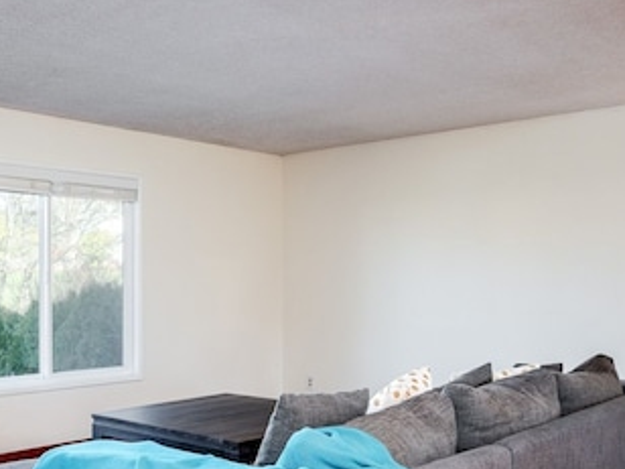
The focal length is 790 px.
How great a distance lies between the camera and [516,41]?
3.91 metres

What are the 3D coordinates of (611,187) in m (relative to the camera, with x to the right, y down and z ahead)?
(1.92, -0.29, 5.42)

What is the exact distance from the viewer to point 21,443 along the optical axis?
5.04m

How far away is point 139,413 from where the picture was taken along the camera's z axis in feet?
13.4

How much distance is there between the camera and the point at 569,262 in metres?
5.57

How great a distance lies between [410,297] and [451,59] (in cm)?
249

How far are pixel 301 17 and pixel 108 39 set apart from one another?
92 cm

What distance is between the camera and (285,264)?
281 inches

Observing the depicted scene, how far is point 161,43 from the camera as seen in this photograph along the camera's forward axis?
12.4 feet

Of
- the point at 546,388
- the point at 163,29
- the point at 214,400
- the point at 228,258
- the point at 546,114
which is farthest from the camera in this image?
the point at 228,258

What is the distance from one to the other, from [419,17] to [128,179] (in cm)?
299

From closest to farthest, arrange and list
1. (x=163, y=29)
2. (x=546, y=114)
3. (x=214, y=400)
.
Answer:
(x=163, y=29)
(x=214, y=400)
(x=546, y=114)

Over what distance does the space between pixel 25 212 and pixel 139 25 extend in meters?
2.30

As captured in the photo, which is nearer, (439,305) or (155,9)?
(155,9)

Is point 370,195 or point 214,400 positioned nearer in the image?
point 214,400

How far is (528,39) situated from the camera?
389 centimetres

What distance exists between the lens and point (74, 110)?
5.16 meters

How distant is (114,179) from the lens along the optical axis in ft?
18.8

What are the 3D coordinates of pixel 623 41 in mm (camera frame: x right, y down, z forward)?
(1439, -890, 3966)

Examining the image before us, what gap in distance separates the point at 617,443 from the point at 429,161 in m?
3.41

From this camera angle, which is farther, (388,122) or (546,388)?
(388,122)

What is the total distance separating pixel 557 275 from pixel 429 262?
3.18 feet

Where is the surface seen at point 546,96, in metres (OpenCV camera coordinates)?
(1.40, -0.82, 5.06)
